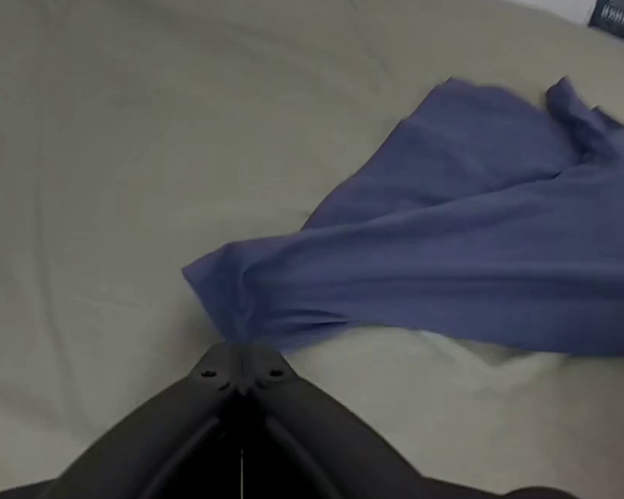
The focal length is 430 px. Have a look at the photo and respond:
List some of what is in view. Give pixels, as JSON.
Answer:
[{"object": "blue short-sleeved shirt", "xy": [537, 246]}]

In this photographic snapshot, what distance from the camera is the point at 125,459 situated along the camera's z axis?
6.3 centimetres

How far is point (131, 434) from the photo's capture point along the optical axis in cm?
7.0

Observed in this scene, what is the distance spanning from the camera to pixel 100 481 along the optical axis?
0.187ft

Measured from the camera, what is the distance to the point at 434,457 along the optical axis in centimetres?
21.6

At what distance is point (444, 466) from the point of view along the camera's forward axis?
0.703 feet

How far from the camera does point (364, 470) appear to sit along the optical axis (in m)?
0.067
